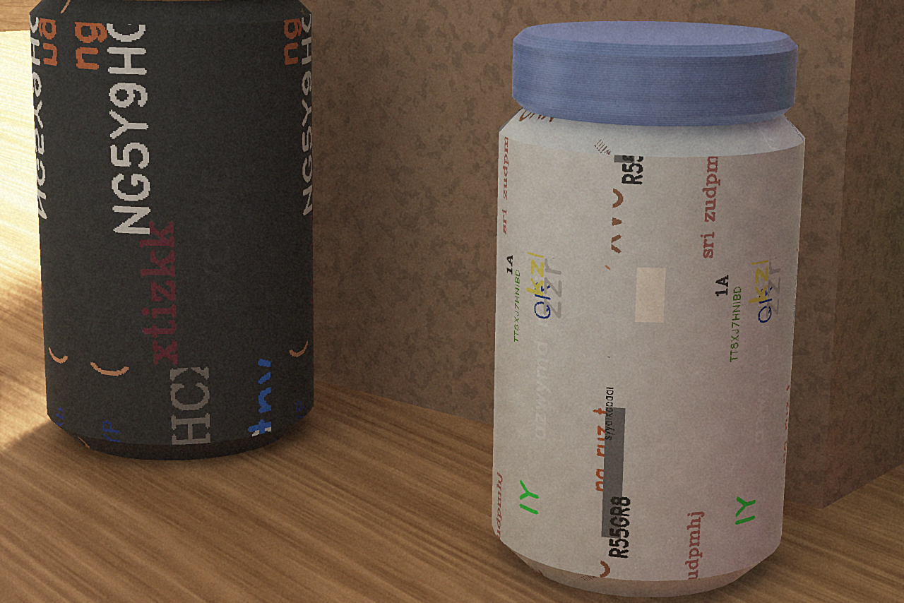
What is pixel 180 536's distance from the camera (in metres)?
0.38

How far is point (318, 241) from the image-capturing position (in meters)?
0.49

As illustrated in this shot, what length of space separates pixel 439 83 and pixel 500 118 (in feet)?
0.07

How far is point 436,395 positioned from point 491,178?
0.206 feet

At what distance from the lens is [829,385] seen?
15.61 inches

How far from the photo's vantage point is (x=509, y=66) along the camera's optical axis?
0.44 metres

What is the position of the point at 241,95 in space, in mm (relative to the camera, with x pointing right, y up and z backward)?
(-48, 48, -410)

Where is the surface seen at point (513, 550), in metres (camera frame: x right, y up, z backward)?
(0.013, -0.051, -0.360)

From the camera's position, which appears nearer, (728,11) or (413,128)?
(728,11)

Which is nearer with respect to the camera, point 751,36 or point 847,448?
point 751,36

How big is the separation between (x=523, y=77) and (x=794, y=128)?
0.05 metres

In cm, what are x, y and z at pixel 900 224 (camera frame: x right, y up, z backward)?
(10.4, 1.8, -41.2)

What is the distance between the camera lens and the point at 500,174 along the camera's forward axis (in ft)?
1.16

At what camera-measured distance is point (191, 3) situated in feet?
1.33

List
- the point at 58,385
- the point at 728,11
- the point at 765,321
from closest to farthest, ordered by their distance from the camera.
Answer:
the point at 765,321, the point at 728,11, the point at 58,385

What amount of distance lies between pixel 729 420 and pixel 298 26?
14.9 centimetres

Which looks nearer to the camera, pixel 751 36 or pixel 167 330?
pixel 751 36

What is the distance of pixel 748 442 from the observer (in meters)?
0.35

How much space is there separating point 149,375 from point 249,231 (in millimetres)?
41

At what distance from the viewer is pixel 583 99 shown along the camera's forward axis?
33.1 centimetres

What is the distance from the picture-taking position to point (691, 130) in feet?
1.08

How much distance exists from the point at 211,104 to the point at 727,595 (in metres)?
0.16

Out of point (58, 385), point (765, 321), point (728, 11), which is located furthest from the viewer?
point (58, 385)
